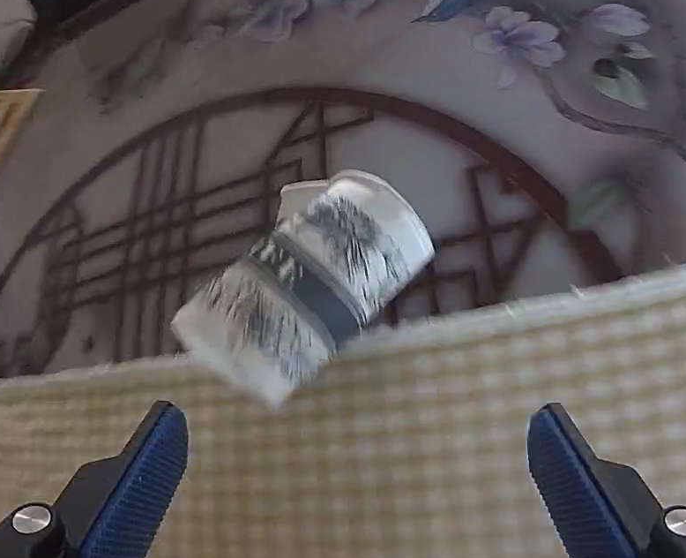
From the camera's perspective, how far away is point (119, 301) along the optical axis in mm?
277

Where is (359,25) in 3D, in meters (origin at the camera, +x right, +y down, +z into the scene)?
(0.009, -0.146, 0.288)

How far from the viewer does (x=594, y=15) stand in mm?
229

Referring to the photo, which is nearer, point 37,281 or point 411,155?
point 411,155

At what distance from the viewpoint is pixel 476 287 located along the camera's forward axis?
0.202 meters

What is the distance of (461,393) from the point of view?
188 mm

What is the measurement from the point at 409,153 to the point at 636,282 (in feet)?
0.374

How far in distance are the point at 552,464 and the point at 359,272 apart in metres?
0.098

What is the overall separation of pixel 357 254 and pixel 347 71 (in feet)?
0.457

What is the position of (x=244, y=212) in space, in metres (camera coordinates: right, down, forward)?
(-0.048, -0.033, 0.264)

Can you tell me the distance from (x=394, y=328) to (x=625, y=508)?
0.451 feet

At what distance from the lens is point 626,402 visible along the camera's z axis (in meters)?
0.163

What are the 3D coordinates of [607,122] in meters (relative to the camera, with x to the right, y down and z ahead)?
(0.112, -0.067, 0.206)

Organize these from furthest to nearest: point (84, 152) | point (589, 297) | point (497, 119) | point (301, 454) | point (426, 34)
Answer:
point (84, 152)
point (426, 34)
point (497, 119)
point (301, 454)
point (589, 297)

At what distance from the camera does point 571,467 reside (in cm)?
9.0

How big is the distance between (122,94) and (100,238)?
0.415 ft

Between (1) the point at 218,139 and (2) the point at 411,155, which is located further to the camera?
(1) the point at 218,139

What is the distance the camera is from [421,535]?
0.570 ft

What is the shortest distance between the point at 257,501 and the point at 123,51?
1.192 feet

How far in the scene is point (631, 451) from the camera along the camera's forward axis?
156 mm

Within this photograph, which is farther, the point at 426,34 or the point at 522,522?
the point at 426,34

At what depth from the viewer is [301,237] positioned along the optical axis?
187 millimetres

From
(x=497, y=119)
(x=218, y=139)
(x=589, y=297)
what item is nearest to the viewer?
(x=589, y=297)
